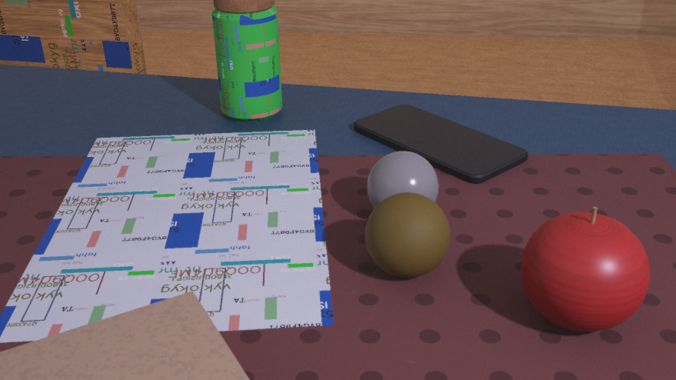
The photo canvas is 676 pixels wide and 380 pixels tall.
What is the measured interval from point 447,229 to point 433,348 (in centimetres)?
8.2

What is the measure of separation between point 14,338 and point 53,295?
0.04 meters

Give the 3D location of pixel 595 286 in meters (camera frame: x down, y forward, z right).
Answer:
(0.053, 0.396, 0.142)

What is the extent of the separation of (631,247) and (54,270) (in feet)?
1.23

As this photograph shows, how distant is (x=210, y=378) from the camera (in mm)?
350

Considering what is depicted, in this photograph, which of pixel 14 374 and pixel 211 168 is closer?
pixel 14 374

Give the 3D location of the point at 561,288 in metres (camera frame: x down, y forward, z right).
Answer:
(0.056, 0.404, 0.126)

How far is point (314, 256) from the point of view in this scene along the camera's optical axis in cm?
50.9

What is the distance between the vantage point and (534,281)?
418 mm

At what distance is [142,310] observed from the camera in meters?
0.40

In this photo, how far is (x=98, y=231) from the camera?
1.775 feet

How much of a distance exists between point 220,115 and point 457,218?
0.981ft

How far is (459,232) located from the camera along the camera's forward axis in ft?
1.75

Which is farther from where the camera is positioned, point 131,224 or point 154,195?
point 154,195

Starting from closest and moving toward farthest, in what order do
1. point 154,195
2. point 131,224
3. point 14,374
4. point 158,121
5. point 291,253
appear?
point 14,374, point 291,253, point 131,224, point 154,195, point 158,121

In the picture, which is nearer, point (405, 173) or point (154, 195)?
point (405, 173)

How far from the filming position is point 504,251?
1.681 ft

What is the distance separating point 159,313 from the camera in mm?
395

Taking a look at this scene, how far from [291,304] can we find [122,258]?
0.441ft

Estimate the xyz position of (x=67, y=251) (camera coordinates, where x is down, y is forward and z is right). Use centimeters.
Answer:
(4.5, 51.8, -19.5)

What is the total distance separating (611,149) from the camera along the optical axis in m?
0.66

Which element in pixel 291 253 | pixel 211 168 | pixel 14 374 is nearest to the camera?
pixel 14 374

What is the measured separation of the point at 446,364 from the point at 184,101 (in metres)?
0.47
